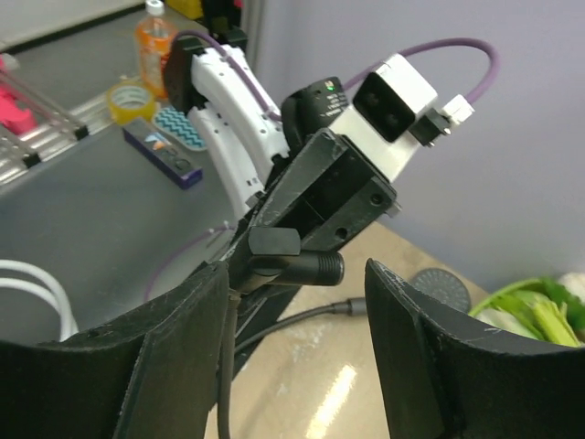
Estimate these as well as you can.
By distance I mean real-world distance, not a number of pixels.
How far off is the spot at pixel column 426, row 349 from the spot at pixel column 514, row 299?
Around 25.6 in.

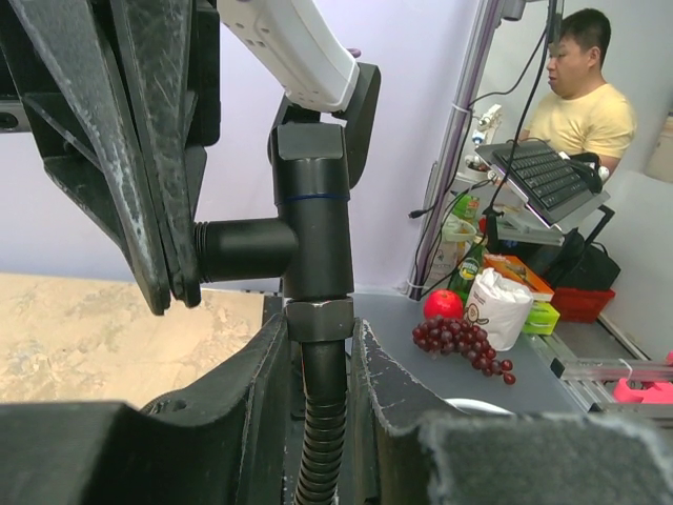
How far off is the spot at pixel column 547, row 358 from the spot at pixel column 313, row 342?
Around 31.4 in.

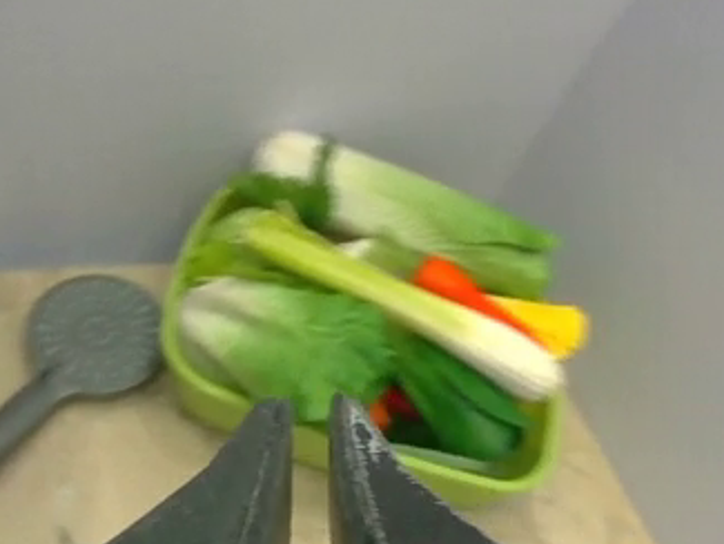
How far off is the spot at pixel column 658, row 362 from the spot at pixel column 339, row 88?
Around 15.6 in.

